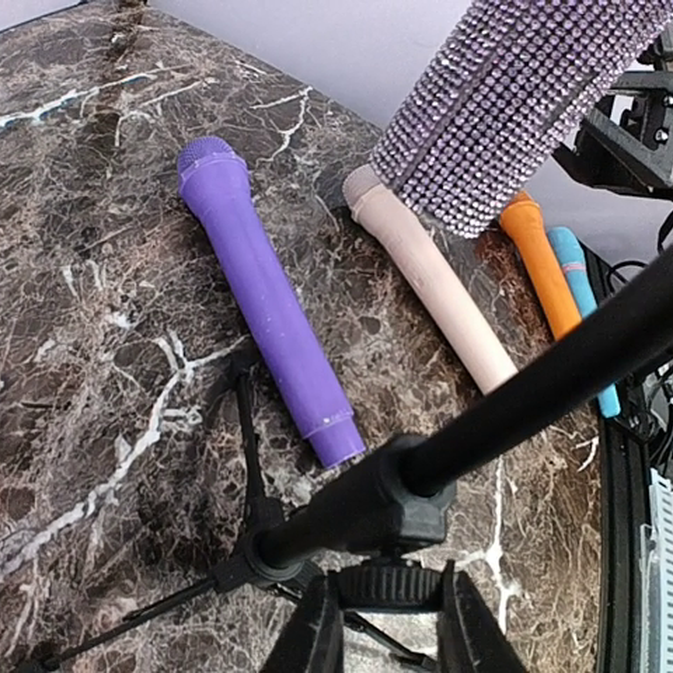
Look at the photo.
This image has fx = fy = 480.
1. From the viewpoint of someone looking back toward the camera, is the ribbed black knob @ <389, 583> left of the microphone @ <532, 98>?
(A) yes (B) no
B
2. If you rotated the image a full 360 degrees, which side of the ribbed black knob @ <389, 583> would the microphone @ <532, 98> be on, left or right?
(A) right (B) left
A
